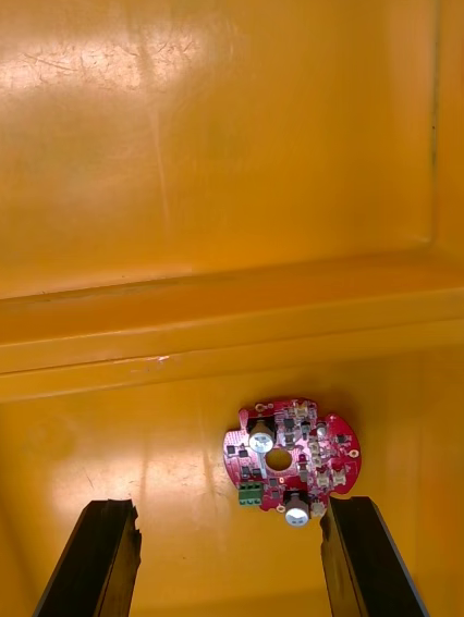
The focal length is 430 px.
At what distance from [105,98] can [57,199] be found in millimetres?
60

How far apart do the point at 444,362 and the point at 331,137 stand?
0.474ft

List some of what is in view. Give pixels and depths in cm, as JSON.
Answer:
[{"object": "circuit board", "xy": [292, 463], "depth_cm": 28.5}]

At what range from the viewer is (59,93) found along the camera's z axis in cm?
22.1

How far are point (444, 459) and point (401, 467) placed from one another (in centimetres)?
4.4

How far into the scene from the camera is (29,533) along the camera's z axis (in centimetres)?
31.1

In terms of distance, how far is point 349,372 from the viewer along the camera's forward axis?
27.7cm

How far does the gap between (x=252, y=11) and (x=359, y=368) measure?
0.691ft

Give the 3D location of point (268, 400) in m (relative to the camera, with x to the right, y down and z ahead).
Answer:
(0.024, 0.061, 0.281)

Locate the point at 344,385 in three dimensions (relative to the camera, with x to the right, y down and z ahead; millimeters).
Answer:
(74, 51, 280)

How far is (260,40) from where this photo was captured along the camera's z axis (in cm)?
21.7

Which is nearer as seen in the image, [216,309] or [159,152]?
[216,309]

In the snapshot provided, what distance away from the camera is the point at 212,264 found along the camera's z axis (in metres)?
0.252

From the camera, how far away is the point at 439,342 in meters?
0.202

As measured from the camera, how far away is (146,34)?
0.703 ft

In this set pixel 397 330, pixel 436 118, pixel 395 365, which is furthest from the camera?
pixel 395 365

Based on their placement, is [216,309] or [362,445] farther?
[362,445]

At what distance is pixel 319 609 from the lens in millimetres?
343
